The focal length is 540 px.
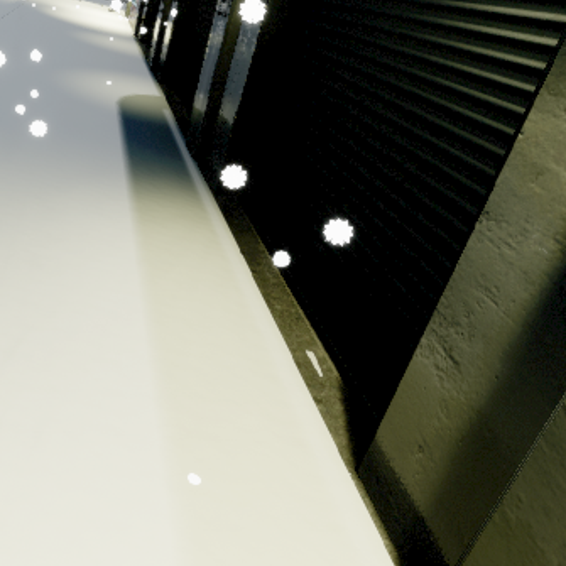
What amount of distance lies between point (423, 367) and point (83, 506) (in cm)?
213

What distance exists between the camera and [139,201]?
662 cm

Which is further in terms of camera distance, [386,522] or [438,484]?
[386,522]

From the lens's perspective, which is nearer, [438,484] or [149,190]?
[438,484]

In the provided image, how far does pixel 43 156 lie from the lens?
22.8 feet

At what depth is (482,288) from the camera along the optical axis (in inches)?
127

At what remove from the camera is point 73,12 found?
75.9ft

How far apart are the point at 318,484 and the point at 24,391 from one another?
199 centimetres

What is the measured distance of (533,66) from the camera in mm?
3419

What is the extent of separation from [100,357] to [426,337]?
227 centimetres

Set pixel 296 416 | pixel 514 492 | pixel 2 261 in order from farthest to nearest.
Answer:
1. pixel 2 261
2. pixel 296 416
3. pixel 514 492

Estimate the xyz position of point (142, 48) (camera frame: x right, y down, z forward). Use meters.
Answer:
(-5.46, -9.17, 19.43)

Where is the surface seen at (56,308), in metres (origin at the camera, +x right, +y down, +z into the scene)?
(-1.89, 0.21, 4.31)

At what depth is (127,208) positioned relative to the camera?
20.8 feet

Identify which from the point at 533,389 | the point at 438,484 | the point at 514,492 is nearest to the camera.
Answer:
the point at 514,492

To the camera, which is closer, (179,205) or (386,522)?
(386,522)

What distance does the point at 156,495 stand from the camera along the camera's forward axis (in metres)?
3.24

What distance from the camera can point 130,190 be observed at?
6880 millimetres

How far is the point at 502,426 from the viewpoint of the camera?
121 inches

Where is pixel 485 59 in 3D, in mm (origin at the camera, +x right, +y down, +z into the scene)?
(1340, -1528, 3762)

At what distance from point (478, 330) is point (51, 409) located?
261 cm

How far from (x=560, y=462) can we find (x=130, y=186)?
579cm

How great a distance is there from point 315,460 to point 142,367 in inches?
53.5
